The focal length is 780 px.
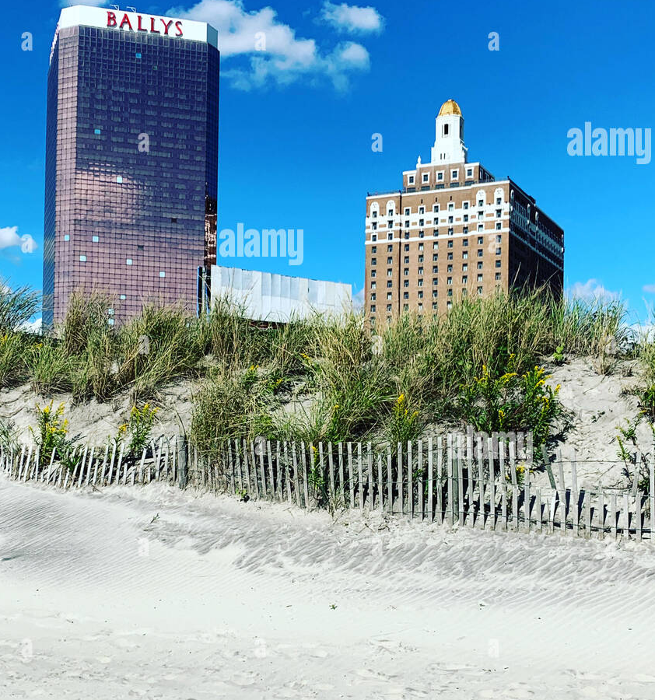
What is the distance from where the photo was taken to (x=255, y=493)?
465 inches

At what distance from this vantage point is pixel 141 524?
11.3 m

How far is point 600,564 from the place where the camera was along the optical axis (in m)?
9.21

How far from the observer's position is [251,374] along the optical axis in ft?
46.2

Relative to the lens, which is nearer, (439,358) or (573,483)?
(573,483)

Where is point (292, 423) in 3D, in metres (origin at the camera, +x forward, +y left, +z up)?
(12.04, 0.54, -1.11)

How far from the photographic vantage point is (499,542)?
32.3 ft

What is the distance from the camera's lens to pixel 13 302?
18.6m

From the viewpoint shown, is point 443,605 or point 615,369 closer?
point 443,605

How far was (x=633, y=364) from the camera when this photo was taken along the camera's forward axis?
46.3 ft

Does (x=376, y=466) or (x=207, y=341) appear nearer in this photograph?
(x=376, y=466)

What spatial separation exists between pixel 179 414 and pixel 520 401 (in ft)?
20.2

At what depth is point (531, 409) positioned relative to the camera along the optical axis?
12123 mm

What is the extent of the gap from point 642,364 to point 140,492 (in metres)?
8.74

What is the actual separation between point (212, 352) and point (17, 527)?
6622 millimetres

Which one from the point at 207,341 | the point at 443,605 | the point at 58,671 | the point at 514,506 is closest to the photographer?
the point at 58,671

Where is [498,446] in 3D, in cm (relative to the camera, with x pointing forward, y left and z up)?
(1108, -232, -130)

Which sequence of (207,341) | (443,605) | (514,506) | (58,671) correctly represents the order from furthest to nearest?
(207,341) → (514,506) → (443,605) → (58,671)

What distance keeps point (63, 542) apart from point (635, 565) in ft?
23.3

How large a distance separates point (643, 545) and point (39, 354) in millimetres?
13045

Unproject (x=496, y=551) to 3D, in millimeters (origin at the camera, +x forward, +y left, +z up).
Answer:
(9645, -1973, -2350)

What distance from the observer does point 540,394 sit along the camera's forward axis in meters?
12.2

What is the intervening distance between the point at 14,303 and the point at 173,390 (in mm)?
5512
